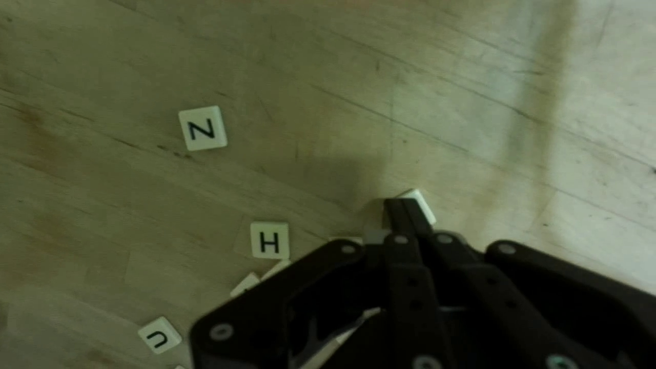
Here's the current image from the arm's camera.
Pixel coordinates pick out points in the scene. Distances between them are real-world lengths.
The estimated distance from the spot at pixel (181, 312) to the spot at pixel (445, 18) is 0.20m.
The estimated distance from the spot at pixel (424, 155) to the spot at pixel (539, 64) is 0.06m.
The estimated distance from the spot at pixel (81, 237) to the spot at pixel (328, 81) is 0.16m.
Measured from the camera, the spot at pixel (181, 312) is 0.21m away.
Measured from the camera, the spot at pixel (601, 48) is 0.15m away.
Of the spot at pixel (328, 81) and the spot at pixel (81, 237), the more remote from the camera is the spot at pixel (81, 237).
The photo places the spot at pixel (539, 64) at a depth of 0.15m.
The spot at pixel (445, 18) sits 0.15m from the camera.
